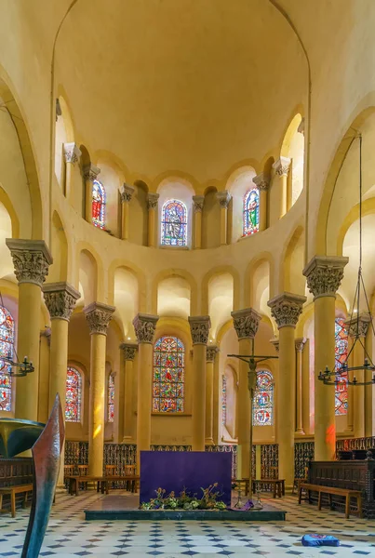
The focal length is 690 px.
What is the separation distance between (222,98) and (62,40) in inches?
273

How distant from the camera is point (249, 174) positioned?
27281 millimetres

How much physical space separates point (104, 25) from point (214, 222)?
882cm

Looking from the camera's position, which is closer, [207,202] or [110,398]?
[207,202]

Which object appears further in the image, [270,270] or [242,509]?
[270,270]

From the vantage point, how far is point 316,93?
20.6m

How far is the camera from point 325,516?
15.1 meters

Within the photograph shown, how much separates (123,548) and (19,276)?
32.2ft

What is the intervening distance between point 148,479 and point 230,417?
2048 cm

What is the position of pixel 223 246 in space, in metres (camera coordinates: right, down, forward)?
(1.41, -1.25, 26.94)

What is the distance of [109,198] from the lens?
27328 mm

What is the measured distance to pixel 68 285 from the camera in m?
22.1

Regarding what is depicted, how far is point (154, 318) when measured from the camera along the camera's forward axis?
26578 millimetres

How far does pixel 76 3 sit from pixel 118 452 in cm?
1730

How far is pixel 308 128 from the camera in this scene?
21.1m

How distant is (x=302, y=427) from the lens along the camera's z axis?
95.0ft

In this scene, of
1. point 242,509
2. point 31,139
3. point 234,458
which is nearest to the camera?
point 242,509

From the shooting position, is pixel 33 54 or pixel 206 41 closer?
pixel 33 54

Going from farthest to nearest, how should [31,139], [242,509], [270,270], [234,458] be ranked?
[234,458] → [270,270] → [31,139] → [242,509]

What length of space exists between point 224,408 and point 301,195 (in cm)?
1588

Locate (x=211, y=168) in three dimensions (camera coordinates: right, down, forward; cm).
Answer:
(98, -445, 2789)

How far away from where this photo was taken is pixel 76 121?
2400 cm

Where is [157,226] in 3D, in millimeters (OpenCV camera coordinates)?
(-1206, -2129, 28000)
